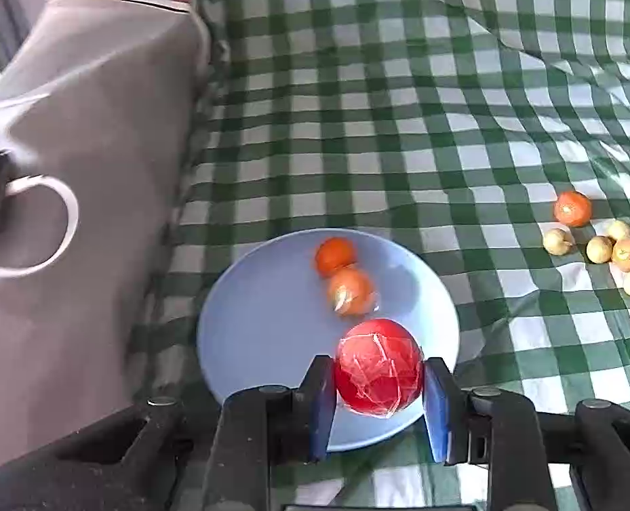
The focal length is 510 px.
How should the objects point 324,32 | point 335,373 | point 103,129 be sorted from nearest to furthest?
1. point 335,373
2. point 103,129
3. point 324,32

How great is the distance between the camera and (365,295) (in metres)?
0.38

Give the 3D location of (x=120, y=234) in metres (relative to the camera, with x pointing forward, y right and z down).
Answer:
(0.357, -0.145, -0.015)

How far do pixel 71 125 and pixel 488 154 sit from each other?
1.361ft

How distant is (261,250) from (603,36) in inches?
23.33

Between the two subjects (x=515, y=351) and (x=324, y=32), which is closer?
(x=515, y=351)

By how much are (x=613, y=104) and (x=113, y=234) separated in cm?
60.9

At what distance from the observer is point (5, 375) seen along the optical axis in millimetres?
239

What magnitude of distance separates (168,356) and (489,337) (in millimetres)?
254

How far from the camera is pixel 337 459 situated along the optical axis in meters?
0.33

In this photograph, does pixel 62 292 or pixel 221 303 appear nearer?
pixel 62 292

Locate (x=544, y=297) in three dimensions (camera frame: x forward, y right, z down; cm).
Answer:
(40.2, 19.6, 3.7)

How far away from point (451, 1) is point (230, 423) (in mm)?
643

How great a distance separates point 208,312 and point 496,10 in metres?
0.54

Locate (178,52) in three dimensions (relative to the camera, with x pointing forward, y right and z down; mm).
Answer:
(483, -147, -208)

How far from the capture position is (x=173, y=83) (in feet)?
1.59

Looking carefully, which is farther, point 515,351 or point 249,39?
point 249,39

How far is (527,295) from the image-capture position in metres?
0.40

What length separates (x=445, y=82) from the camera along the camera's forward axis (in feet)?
1.98

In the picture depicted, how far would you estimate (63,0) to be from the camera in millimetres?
450

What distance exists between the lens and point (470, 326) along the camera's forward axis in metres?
0.39

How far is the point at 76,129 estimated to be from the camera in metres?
0.35

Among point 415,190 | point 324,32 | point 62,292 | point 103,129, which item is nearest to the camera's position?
point 62,292
